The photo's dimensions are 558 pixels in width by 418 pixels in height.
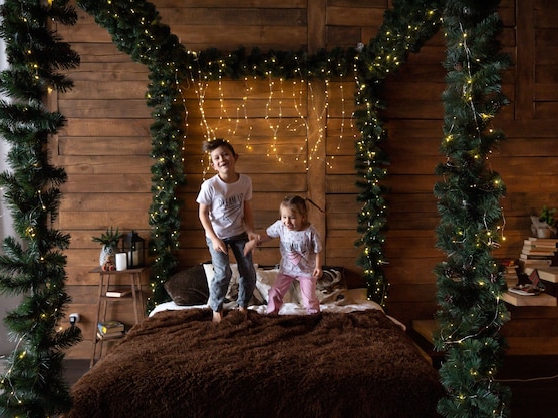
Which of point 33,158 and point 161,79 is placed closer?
point 33,158

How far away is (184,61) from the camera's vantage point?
3.85m

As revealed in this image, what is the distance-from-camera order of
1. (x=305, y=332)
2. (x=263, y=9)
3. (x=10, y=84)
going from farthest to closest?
(x=263, y=9)
(x=305, y=332)
(x=10, y=84)

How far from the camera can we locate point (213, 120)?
4221 mm

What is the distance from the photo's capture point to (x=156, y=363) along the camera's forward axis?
241 centimetres

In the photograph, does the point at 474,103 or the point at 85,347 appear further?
the point at 85,347

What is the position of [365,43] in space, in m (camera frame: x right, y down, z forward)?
(0.82, -1.57, 4.23)

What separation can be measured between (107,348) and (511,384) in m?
3.47

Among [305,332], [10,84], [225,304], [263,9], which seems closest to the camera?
[10,84]

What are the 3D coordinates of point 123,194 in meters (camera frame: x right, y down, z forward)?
(-1.46, -0.13, 4.29)

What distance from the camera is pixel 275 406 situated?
7.11 ft

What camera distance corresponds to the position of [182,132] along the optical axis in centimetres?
416

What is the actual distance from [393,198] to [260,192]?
1.27m

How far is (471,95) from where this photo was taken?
193 cm

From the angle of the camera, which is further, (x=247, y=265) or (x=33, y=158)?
(x=247, y=265)

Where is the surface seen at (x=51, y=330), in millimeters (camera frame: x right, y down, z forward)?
(-945, 506, 1903)

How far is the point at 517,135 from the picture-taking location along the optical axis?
422 cm

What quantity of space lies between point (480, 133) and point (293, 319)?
176cm

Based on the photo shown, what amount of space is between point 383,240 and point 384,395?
6.57 ft

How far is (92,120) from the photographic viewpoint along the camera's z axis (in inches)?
169

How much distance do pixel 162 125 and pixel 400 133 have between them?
2.20m

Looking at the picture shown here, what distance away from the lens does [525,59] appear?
13.8 feet

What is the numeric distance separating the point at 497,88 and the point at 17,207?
2.05 meters
